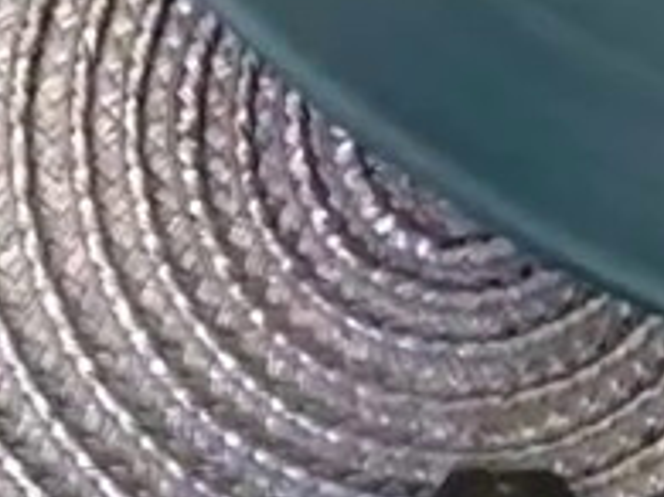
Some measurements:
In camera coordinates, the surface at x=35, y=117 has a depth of 4.2 in.
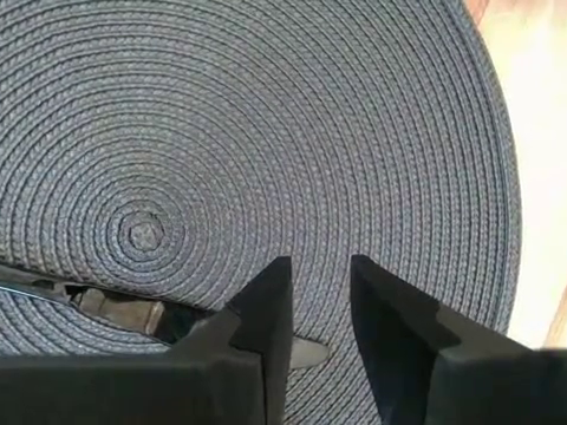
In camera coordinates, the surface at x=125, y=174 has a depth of 6.5 in.
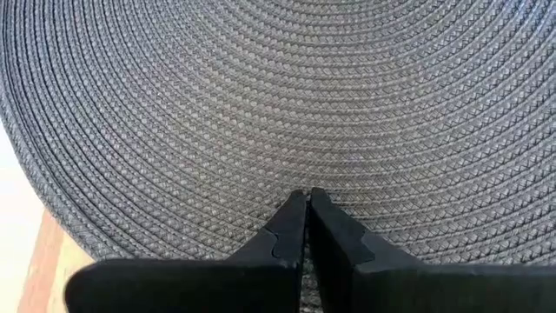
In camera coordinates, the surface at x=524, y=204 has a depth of 4.2 in.
